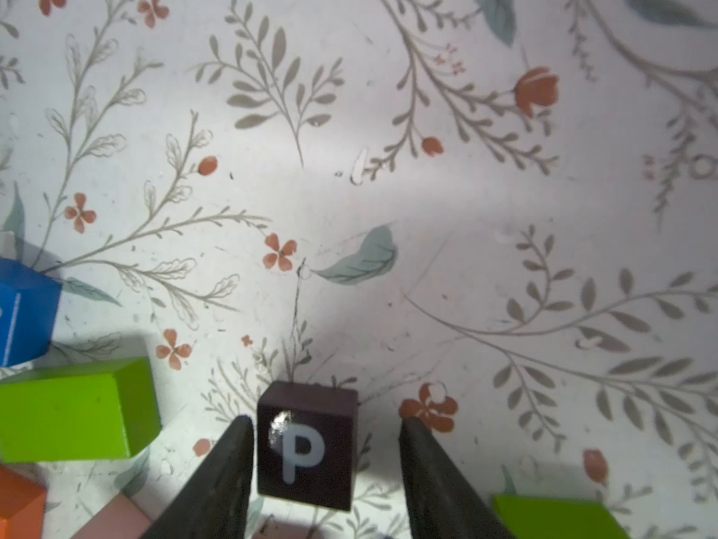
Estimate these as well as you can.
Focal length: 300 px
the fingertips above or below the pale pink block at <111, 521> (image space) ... above
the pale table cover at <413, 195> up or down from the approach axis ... up
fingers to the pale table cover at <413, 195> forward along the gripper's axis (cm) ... 3.1
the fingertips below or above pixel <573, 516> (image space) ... above
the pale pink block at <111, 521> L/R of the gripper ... left
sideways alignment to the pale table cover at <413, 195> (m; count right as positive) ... 0.027
